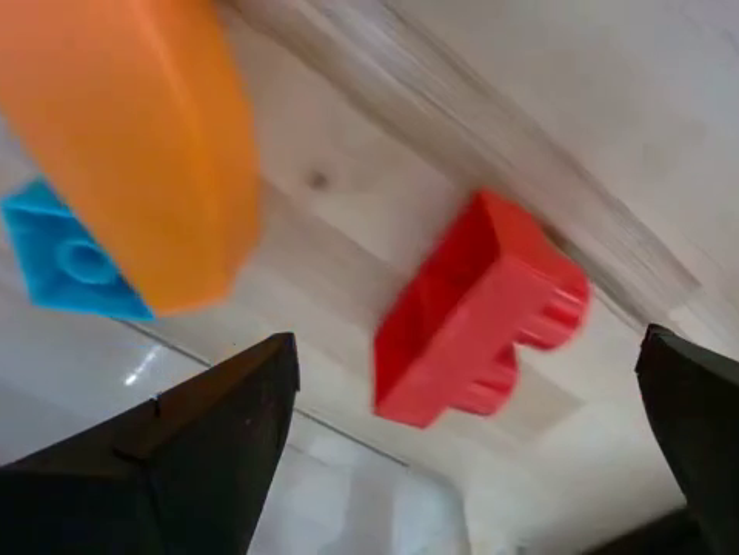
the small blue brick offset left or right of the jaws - left 10.5 centimeters
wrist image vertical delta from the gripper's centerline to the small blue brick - up 0.7 centimeters
